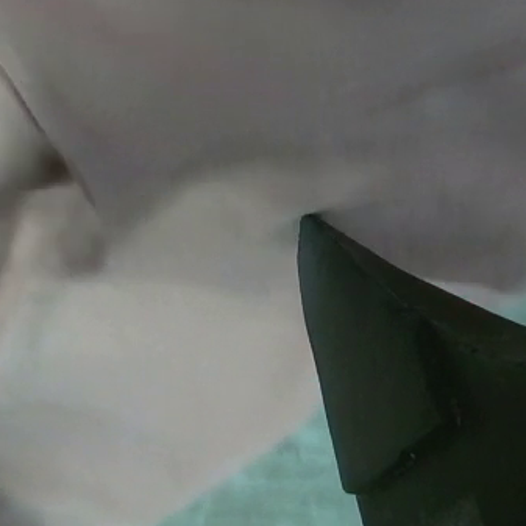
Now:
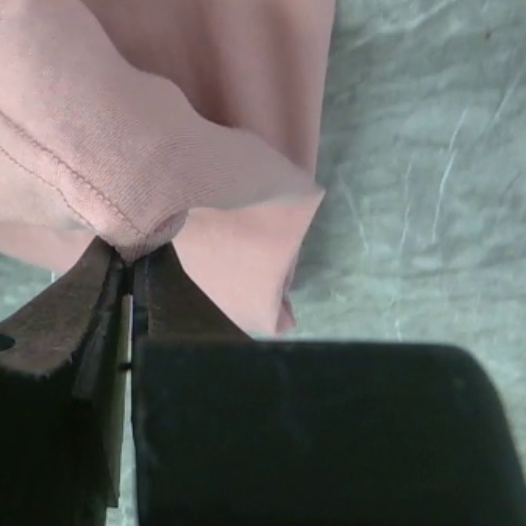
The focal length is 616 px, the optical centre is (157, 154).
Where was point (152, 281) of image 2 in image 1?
on the gripper
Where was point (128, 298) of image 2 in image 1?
on the gripper
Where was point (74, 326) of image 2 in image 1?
on the gripper
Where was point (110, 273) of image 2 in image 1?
on the gripper
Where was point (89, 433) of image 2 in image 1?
on the gripper
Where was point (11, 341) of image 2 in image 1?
on the gripper
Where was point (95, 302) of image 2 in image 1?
on the gripper
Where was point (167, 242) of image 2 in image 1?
on the gripper
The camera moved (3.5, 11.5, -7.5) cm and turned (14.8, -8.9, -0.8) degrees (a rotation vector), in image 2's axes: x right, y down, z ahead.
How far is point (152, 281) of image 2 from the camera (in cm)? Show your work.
In image 1: it moves with the camera, so can't triangulate
Estimated depth: about 10.0 cm
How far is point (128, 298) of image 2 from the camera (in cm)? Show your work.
In image 1: it moves with the camera, so can't triangulate
Estimated depth: about 10.1 cm
